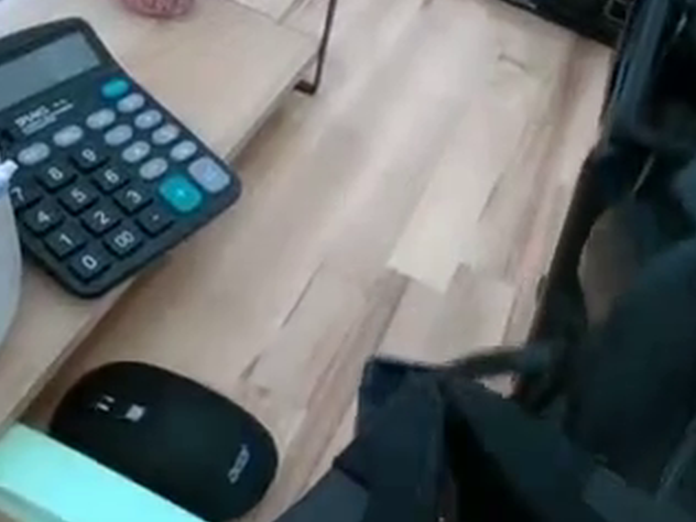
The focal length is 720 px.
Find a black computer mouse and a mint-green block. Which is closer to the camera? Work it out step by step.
Black computer mouse: pixel (164, 441), depth: about 35.4 cm
Mint-green block: pixel (89, 498), depth: about 30.9 cm
Depths: 30.9 < 35.4
Answer: mint-green block
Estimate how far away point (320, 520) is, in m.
0.063
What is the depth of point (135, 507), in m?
0.309
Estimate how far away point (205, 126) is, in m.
0.466
